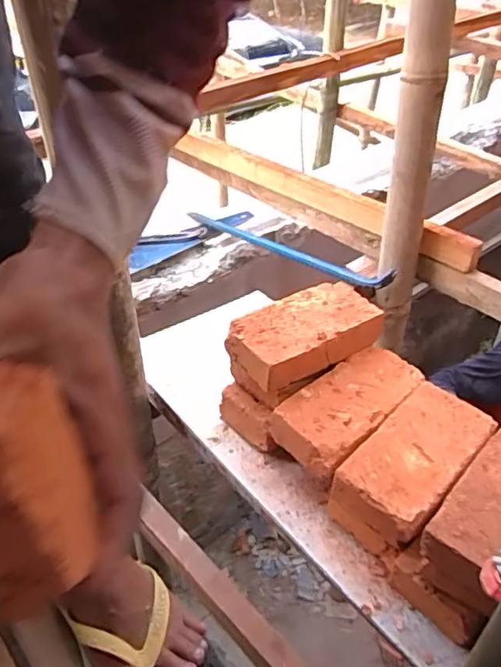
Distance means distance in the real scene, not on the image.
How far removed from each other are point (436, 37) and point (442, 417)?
61.2 centimetres

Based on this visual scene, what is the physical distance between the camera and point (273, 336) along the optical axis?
0.738 metres

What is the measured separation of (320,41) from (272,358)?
184.0 cm

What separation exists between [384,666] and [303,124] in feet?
7.049

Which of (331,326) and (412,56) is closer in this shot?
(331,326)

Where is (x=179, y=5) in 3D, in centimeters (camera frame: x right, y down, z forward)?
(-3.6, -16.8, 29.3)

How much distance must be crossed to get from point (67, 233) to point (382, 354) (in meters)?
0.599

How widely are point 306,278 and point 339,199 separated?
1.046ft

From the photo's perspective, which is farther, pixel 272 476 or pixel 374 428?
pixel 272 476

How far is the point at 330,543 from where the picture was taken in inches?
27.22

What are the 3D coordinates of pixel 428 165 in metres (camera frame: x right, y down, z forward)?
(0.328, -0.310, 1.040)

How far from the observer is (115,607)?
1.822ft

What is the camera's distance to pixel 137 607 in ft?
1.857

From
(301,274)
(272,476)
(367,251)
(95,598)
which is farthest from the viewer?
(301,274)

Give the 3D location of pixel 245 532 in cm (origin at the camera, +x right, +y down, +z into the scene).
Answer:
(-2.1, 84.9, 239.9)

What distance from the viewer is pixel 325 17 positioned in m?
2.082

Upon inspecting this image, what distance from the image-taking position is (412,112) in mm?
1010

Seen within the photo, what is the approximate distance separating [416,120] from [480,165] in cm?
100.7

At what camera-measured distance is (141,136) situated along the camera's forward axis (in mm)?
291

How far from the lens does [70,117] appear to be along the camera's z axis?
0.971 feet

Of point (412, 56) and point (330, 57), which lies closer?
point (412, 56)

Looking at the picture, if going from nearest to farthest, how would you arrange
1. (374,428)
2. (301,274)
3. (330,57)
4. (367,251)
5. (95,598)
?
(95,598), (374,428), (367,251), (301,274), (330,57)

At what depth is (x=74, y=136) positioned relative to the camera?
0.292 metres
